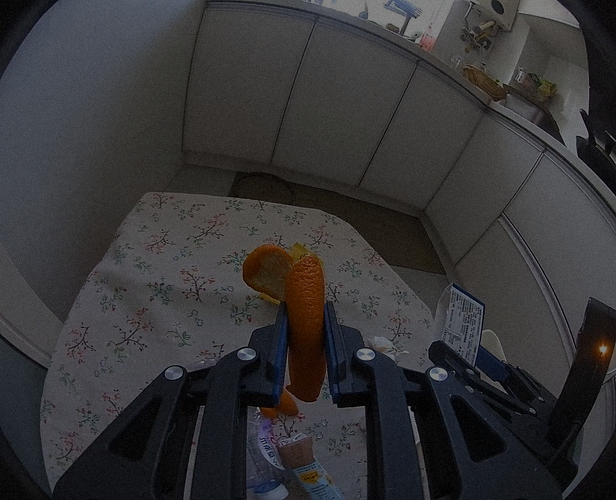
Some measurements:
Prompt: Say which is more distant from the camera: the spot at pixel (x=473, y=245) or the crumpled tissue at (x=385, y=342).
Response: spot at pixel (x=473, y=245)

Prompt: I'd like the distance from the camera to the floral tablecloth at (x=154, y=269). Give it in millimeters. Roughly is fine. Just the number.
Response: 289

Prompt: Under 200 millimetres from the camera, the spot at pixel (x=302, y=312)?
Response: yes

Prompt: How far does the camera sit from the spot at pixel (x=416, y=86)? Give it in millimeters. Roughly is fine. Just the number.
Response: 674

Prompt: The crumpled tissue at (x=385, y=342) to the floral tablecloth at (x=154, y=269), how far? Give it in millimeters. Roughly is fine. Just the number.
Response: 349

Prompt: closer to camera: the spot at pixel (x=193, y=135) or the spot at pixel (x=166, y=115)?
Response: spot at pixel (x=166, y=115)

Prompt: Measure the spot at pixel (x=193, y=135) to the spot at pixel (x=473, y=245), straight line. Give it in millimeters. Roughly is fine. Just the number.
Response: 1214

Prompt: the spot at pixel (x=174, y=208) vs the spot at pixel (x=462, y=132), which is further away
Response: spot at pixel (x=462, y=132)

